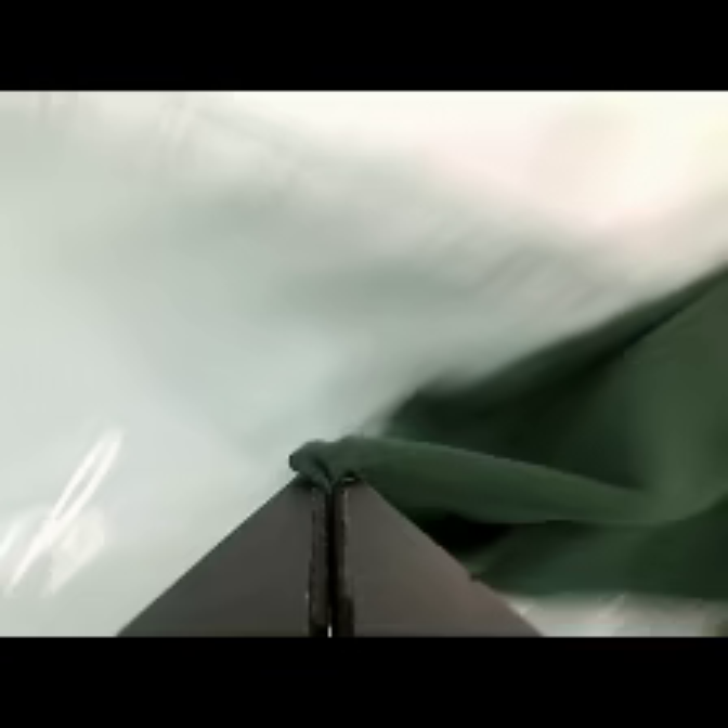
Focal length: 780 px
nearer to lens (pixel (x=372, y=404) / pixel (x=190, y=268)): pixel (x=190, y=268)
farther of pixel (x=212, y=147) and pixel (x=424, y=427): pixel (x=424, y=427)
pixel (x=372, y=404) to pixel (x=684, y=154) straight line: 17.6 cm
distance from pixel (x=349, y=268) to pixel (x=212, y=147): 6.2 cm
